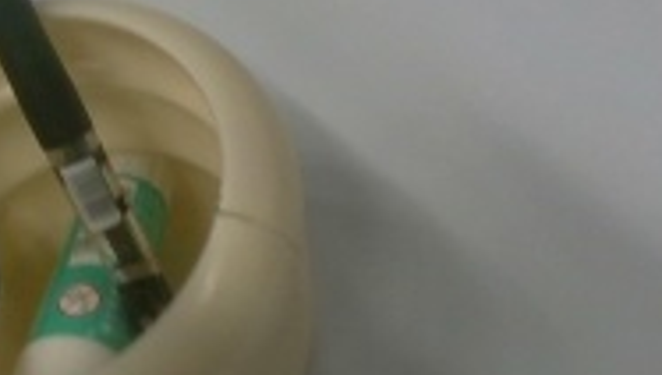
**Question:** Report the depth value at the dark pen seen at (44, 100). No need to be exact.
**Answer:** 15 cm

**Question:** Which is at a greater distance from the camera, the green-and-white tube seen at (90, 295) or pixel (189, 65)?
**Answer:** the green-and-white tube seen at (90, 295)

**Question:** Out of pixel (536, 19) and pixel (79, 153), which is closer in?
**Answer:** pixel (79, 153)

**Question:** At what distance from the camera does pixel (224, 12) appear? No need to be exact.
**Answer:** 28 cm

**Question:** For this image, determine the depth of pixel (373, 15). No need to be exact.
**Answer:** 27 cm

**Question:** In this picture, how far from the camera is pixel (260, 295)? No need to be exact.
**Answer:** 14 cm

**Question:** I'm wondering how far the green-and-white tube seen at (90, 295) is from pixel (224, 12). No need to be exact.
**Answer:** 13 cm

**Question:** depth from camera for pixel (54, 143)
No need to be exact.
**Answer:** 15 cm

